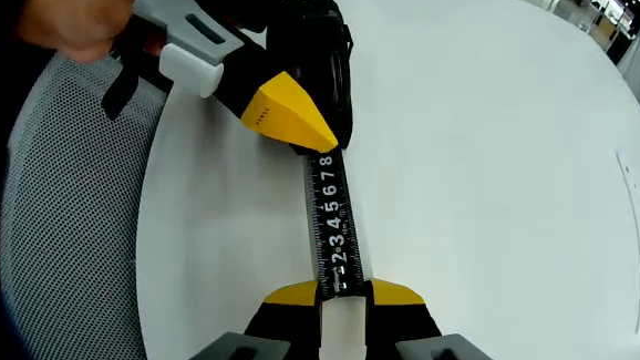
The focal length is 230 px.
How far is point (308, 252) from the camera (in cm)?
13.2
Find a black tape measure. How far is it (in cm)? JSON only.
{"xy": [340, 276], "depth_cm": 10.6}
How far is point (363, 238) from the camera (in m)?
0.135
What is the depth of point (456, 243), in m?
0.131
